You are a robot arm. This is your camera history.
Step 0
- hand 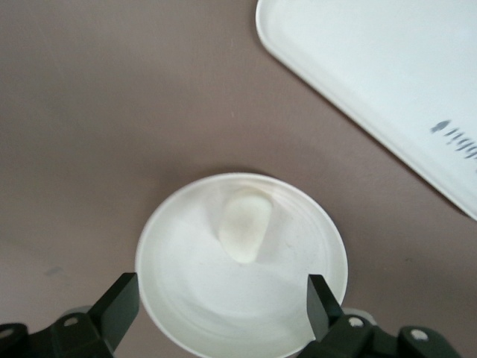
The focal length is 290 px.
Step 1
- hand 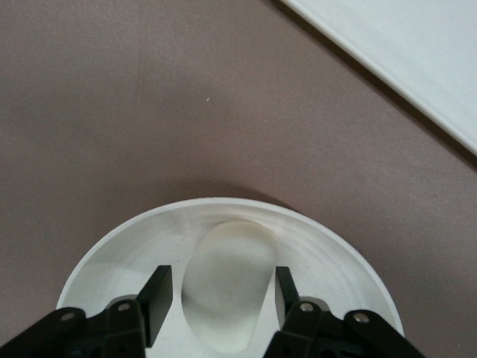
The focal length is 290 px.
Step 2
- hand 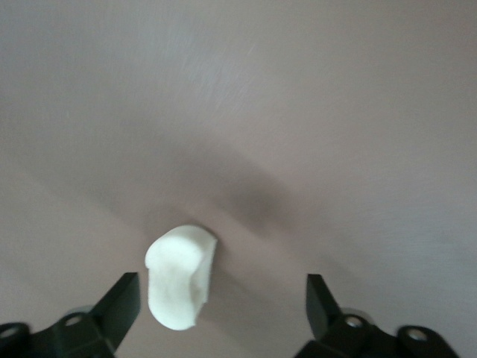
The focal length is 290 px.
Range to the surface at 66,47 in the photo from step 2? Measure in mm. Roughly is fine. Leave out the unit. 202
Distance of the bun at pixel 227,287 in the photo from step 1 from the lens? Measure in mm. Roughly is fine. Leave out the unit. 136
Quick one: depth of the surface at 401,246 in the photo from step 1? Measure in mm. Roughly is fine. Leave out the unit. 164
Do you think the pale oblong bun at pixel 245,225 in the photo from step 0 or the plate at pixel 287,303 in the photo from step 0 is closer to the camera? pale oblong bun
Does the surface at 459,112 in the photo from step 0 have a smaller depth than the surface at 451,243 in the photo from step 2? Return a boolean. false
